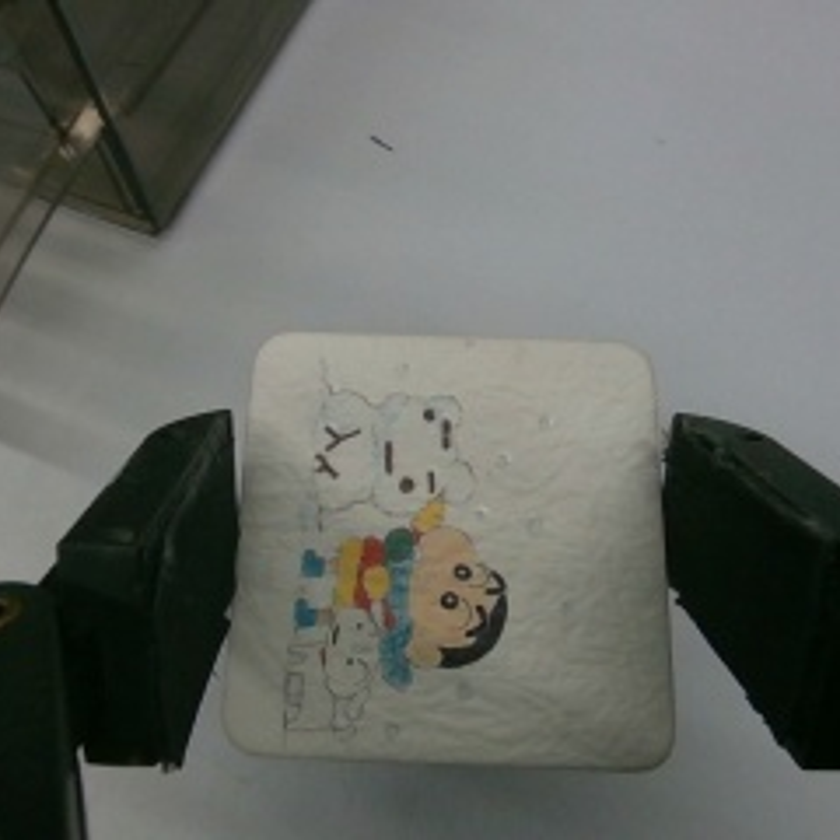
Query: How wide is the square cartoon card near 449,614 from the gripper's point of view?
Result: 4.8cm
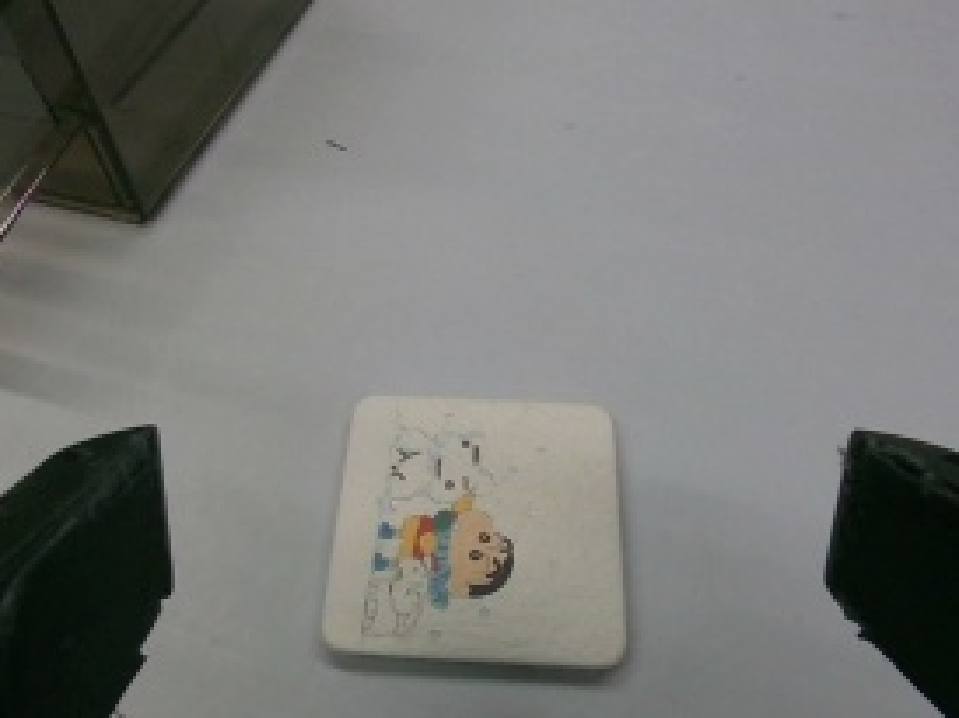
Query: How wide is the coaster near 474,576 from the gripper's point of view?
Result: 5.6cm
